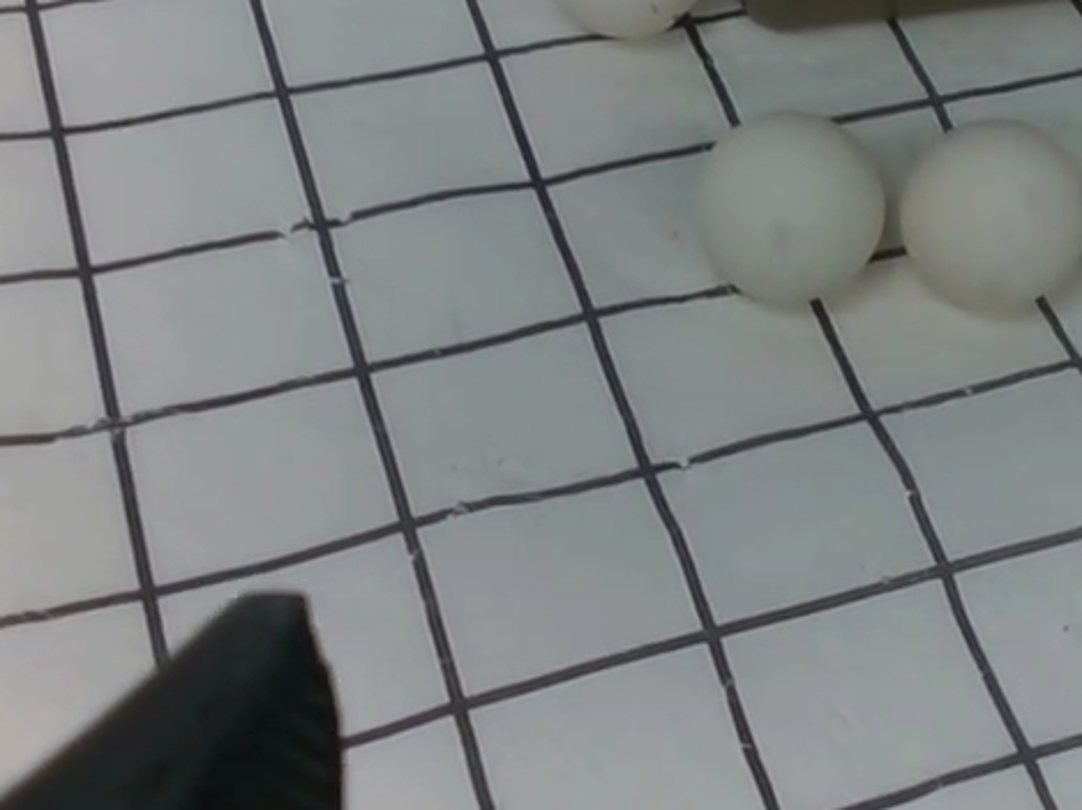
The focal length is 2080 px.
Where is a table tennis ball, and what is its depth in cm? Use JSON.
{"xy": [993, 211], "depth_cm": 43.1}
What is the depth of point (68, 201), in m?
0.44
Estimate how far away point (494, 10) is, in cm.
49.3
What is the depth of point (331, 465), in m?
0.41
